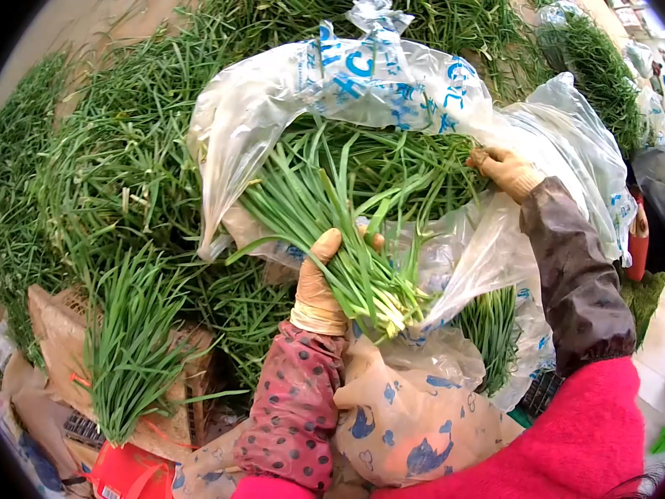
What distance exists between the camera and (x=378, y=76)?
0.323 m

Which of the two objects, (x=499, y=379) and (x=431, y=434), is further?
(x=499, y=379)

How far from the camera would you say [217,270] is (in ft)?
1.485

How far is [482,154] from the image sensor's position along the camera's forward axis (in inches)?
12.22

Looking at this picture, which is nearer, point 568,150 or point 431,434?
point 431,434

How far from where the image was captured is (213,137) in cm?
27.6

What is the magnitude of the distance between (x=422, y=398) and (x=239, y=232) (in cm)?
28.8

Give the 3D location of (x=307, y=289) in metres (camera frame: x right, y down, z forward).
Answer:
(-0.028, 0.045, 0.283)

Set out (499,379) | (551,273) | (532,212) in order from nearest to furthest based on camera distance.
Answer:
(551,273) → (532,212) → (499,379)

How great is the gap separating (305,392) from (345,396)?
45 mm

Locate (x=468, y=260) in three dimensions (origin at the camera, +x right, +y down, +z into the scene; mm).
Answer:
(181, 14, 306)

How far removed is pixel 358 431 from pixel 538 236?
0.313 metres

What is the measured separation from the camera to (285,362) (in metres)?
0.269

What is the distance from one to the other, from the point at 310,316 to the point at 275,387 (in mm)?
95

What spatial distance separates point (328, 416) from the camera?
0.815ft

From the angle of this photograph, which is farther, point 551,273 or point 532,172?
point 532,172

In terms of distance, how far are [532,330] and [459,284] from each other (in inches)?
18.71

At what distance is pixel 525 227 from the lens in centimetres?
27.0

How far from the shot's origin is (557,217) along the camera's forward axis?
0.214 metres

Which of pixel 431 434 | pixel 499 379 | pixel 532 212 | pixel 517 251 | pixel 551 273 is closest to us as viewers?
pixel 431 434

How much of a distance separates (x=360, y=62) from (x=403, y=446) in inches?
18.92

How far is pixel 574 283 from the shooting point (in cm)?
19.0

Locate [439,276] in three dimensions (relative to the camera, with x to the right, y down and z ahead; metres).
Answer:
(0.154, 0.039, 0.345)
